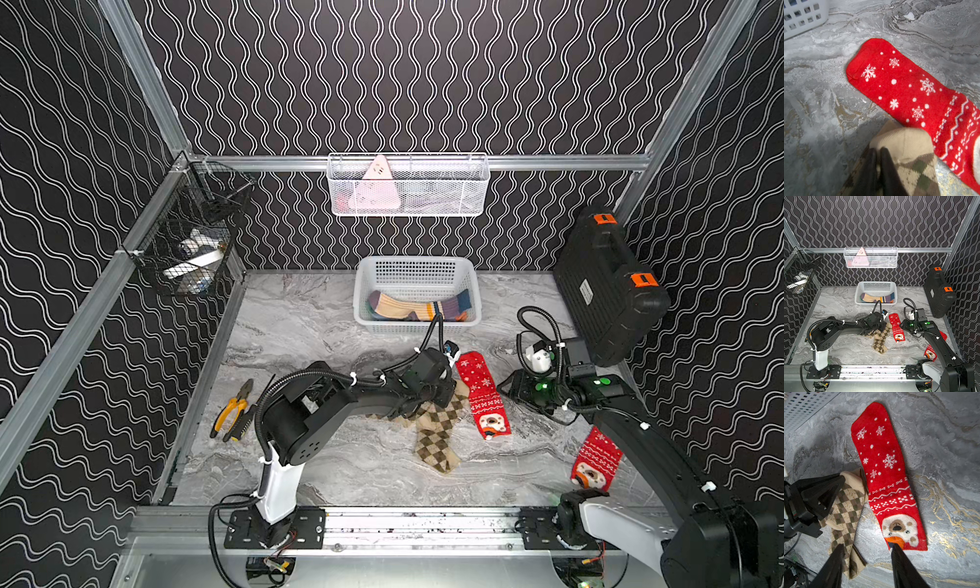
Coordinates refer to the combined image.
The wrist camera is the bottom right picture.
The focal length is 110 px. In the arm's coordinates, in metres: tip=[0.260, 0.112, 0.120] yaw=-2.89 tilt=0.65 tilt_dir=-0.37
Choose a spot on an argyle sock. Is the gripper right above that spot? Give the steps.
Argyle sock: at (845, 510)
Where the gripper would land: (903, 515)
Offset right in the picture ≈ -0.131 m
Offset up in the picture ≈ -0.014 m (measured parallel to the ground, though from here the point appears above the landing spot)
Picture right, in the arm's axes = (cos(yaw), sin(yaw)) = (cos(-2.89), sin(-2.89)) = (-0.969, -0.249)
Picture up, in the arm's axes = (-sin(yaw), cos(yaw)) = (0.249, -0.969)
Move = offset right · picture right + offset up · picture up = -0.131 · (-0.969, -0.249) + (-0.014) · (0.249, -0.969) = (0.123, 0.046) m
New position = tip + move = (0.260, 0.112) + (0.123, 0.046) = (0.383, 0.158) m
Length of the move = √(0.123² + 0.046²) = 0.131 m
Lined up (within 0.02 m)? 0.131 ≥ 0.02, so no
